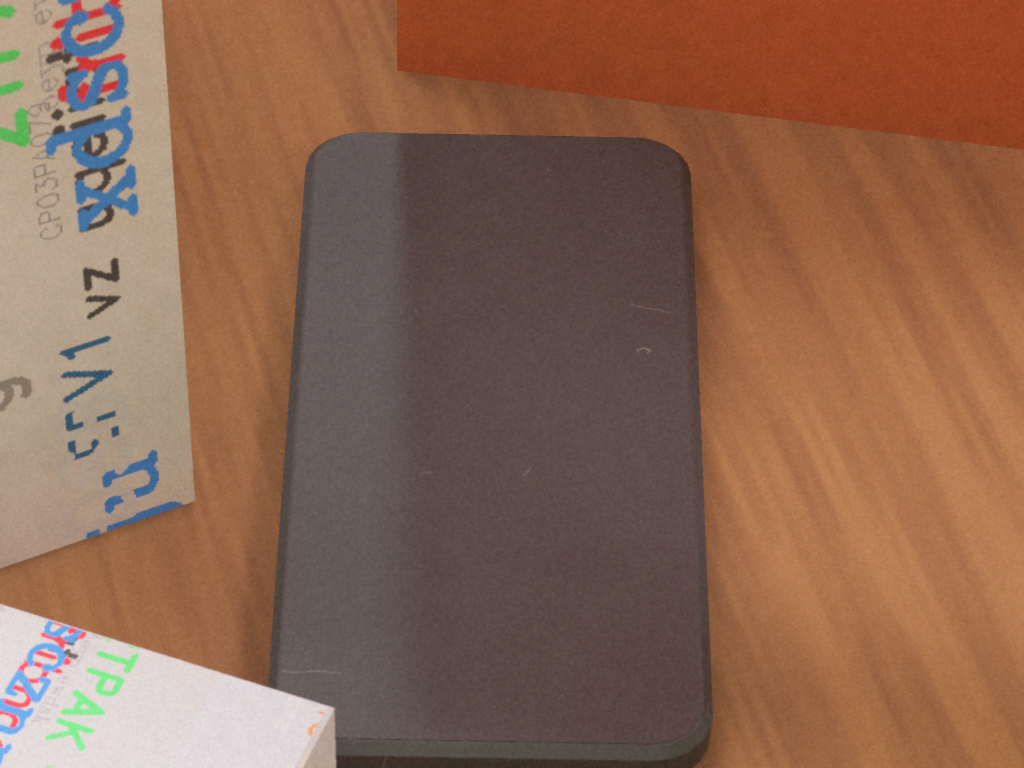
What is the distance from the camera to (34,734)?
521mm

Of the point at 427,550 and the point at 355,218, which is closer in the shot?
the point at 427,550

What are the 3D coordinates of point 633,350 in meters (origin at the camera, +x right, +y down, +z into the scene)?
(0.021, -0.006, 0.606)

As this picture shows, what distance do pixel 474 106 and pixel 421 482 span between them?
104 millimetres

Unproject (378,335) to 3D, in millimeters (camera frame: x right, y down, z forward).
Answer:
(-23, -8, 607)

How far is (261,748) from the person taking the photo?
1.706 ft

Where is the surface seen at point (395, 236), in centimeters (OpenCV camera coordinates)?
(-2.1, -2.6, 62.5)

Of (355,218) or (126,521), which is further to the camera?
(355,218)

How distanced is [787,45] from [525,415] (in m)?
0.10

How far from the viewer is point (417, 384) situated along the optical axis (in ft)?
1.97

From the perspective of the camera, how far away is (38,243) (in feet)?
1.75

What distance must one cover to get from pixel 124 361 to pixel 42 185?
4.3 cm

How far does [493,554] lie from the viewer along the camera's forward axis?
573 millimetres

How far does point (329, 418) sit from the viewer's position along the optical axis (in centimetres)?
59.3

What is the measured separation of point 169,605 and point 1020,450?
0.15 metres

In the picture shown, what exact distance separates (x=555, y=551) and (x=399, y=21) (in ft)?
0.43

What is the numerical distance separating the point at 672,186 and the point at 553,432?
65mm

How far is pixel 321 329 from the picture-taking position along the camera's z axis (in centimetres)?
60.8

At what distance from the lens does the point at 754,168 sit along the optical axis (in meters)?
0.65

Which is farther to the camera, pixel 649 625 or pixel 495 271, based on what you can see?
pixel 495 271

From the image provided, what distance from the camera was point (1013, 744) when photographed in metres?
0.56
